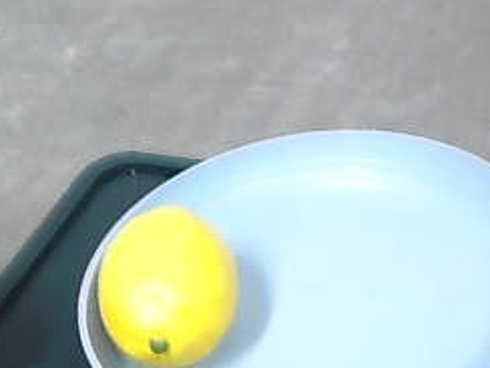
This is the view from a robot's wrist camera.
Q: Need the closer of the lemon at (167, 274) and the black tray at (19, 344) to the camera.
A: lemon
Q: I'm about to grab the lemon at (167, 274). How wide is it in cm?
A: 5.4
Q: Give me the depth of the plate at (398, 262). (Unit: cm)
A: 40.2
